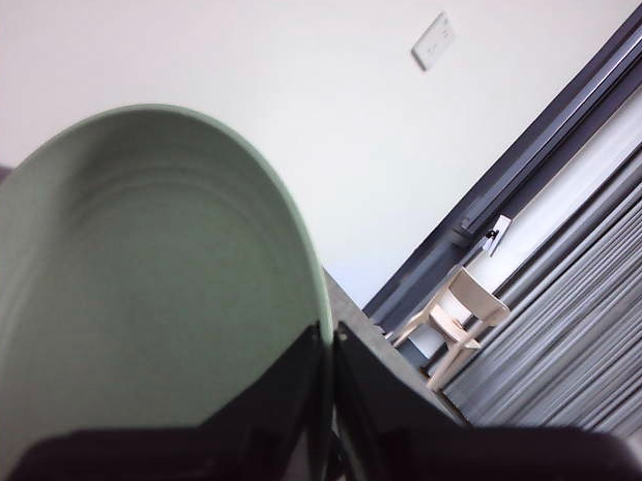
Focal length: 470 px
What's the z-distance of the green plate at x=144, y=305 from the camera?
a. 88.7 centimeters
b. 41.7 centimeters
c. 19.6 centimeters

c

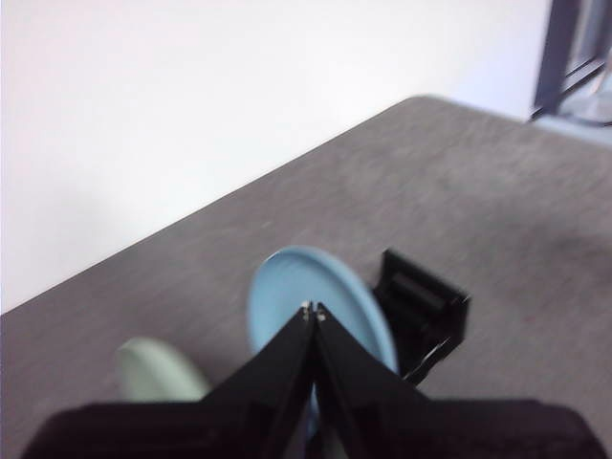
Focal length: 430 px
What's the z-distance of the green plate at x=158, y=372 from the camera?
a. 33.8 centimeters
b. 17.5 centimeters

a

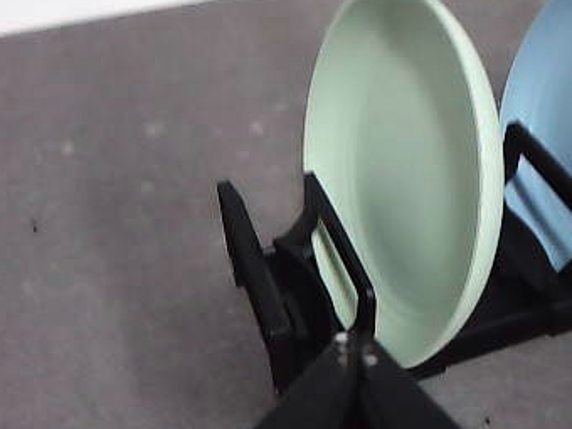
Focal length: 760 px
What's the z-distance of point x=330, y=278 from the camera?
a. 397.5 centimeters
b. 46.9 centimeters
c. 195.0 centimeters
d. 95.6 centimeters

b

